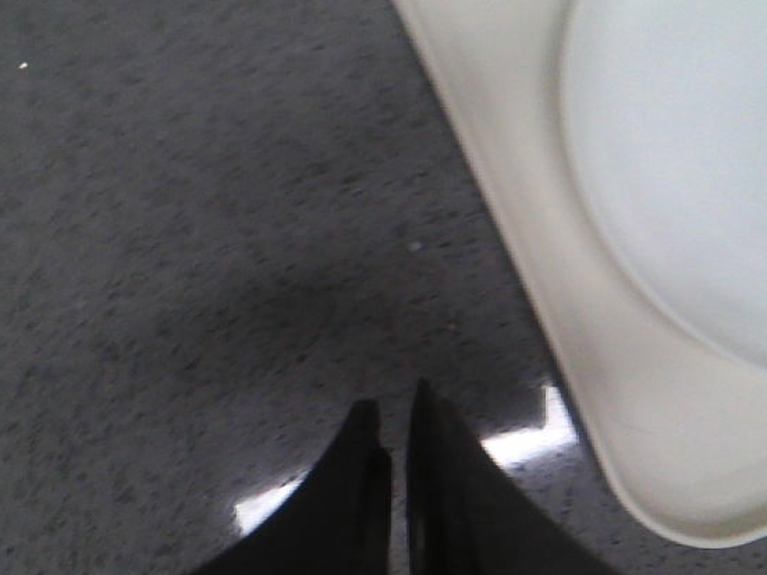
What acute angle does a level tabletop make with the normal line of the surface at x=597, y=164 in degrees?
49°.
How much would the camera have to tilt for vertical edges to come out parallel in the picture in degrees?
86°.
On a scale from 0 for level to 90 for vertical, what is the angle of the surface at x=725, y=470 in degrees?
2°.
